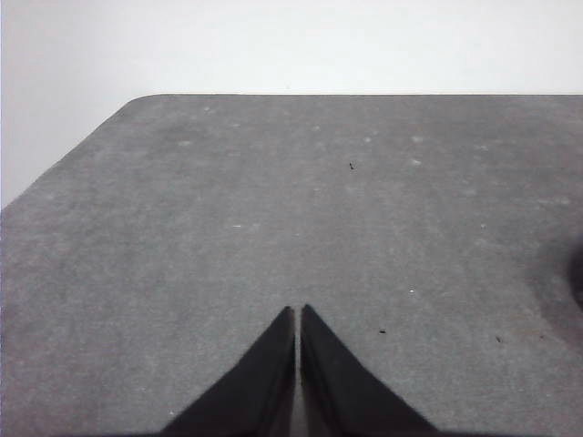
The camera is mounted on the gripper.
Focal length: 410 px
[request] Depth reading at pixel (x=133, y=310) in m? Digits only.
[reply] 0.285
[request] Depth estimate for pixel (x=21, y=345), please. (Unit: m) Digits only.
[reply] 0.260
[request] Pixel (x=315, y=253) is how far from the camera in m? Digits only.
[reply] 0.338
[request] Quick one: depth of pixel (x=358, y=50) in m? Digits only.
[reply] 0.661
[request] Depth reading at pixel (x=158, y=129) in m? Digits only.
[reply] 0.572
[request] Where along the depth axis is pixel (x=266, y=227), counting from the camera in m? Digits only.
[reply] 0.371
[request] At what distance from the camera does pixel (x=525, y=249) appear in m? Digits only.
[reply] 0.342
